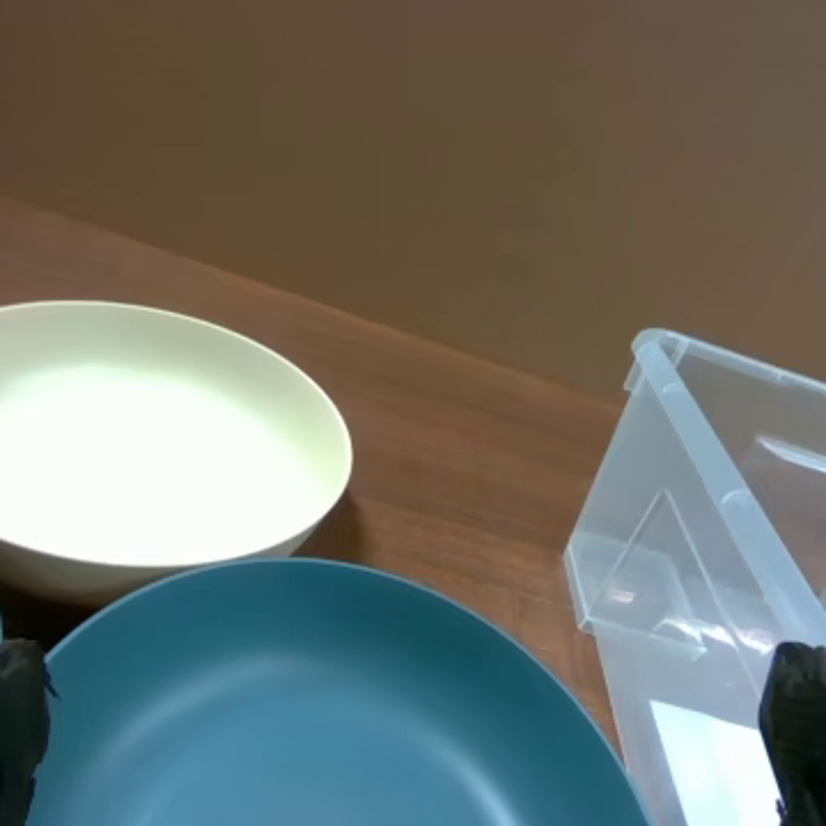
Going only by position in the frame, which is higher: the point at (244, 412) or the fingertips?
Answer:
the point at (244, 412)
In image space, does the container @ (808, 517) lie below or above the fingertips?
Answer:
above
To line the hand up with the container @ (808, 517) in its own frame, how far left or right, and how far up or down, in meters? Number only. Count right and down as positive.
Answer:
[+0.241, +0.180]
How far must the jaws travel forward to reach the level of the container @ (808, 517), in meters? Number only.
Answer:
0.304
